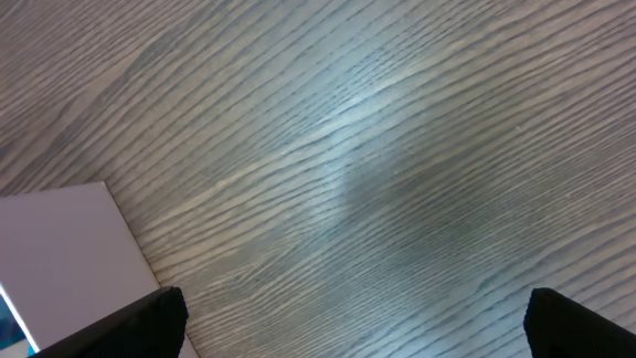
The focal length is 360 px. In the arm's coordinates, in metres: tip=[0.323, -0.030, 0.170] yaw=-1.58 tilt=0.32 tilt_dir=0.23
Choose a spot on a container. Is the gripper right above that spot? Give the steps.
Container: pixel (61, 258)
Where the gripper would land: (369, 195)
Error right in the image ≈ -0.199 m
Error up in the image ≈ -0.035 m
Image right, in the arm's axes = (cos(yaw), sin(yaw)) = (cos(-1.58), sin(-1.58)) = (-0.009, -1.000)
Image up, in the arm's axes = (-sin(yaw), cos(yaw)) = (1.000, -0.009)
Move = error right × image right + error up × image up = -0.199 × (-0.009, -1.000) + (-0.035) × (1.000, -0.009) = (-0.033, 0.199) m
New position = tip + move = (0.323, -0.030) + (-0.033, 0.199) = (0.290, 0.169) m
Distance to move = √((-0.033)² + 0.199²) = 0.202 m
Lined up (within 0.02 m)? 0.202 ≥ 0.02, so no
